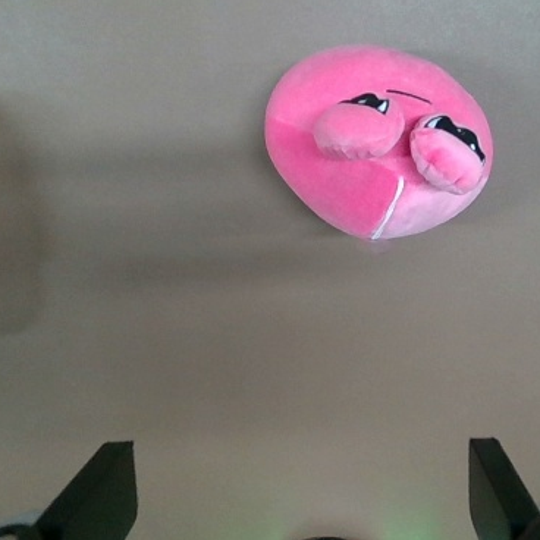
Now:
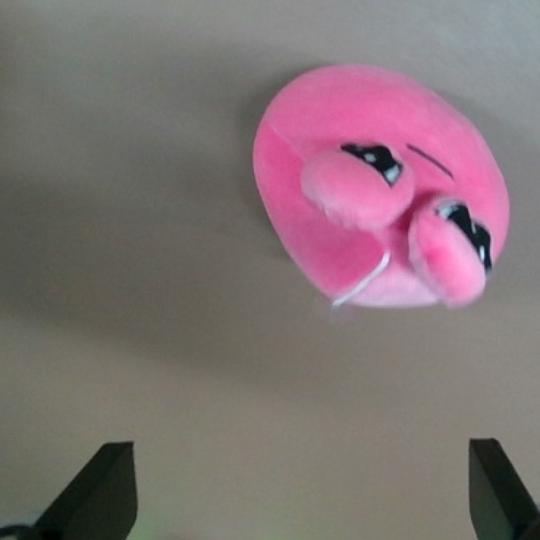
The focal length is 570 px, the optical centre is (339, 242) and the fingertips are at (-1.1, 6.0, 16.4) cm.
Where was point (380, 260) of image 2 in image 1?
[397, 186]
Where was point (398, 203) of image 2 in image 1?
[395, 126]
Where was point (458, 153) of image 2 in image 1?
[428, 84]
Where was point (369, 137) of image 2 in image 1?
[355, 93]
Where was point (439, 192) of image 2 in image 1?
[424, 116]
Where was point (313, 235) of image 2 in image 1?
[338, 188]
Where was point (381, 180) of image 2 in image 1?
[376, 112]
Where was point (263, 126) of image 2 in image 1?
[269, 122]
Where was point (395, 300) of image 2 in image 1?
[420, 219]
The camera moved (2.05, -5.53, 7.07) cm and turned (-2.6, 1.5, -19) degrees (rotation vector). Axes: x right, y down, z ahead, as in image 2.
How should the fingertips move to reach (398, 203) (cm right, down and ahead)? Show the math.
Same point in image 1: (395, 126)
Lens distortion: small
Corrected for the turn = (395, 126) rotated by (2.6, -1.5, 19) degrees = (420, 122)
Parallax in y = 122 - 203 = -81 px
Pixels from centre = 122 - 242 = -120 px
Depth = (focal length * move down - pixels from centre * move ahead) / parallax = (570 * (-5.53) - (-120) * 7.07) / (-81) = (-3152.1 - (-848.4)) / (-81) = -2303.7 / (-81) = 28.4 cm
Right of the camera = (x - centre x) * depth / focal length = (398 - 339) * 28.4 / 570 = 2.9 cm
Down from the camera = (y - centre y) * depth / focal length = (203 - 242) * 28.4 / 570 = -1.9 cm
From the fingertips = (right, down, depth) - fingertips = (2.9, -1.9, 28.4) - (-1.1, 6.0, 16.4) = (4.0, -7.9, 12.0) cm
Is that point where the fingertips would close? no
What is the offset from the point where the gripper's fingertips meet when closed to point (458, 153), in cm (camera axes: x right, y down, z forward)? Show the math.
Same point in image 1: (428, 84)
Lens distortion: small
Corrected for the turn = (428, 84) rotated by (2.6, -1.5, 19) degrees = (465, 93)
Parallax in y = 93 - 153 = -60 px
Pixels from centre = 93 - 242 = -149 px
Depth = (focal length * move down - pixels from centre * move ahead) / parallax = (570 * (-5.53) - (-149) * 7.07) / (-60) = (-3152.1 - (-1053.43)) / (-60) = -2098.67 / (-60) = 35.0 cm
Right of the camera = (x - centre x) * depth / focal length = (458 - 339) * 35.0 / 570 = 7.3 cm
Down from the camera = (y - centre y) * depth / focal length = (153 - 242) * 35.0 / 570 = -5.5 cm
From the fingertips = (right, down, depth) - fingertips = (7.3, -5.5, 35.0) - (-1.1, 6.0, 16.4) = (8.4, -11.5, 18.6) cm
Is that point where the fingertips would close? no
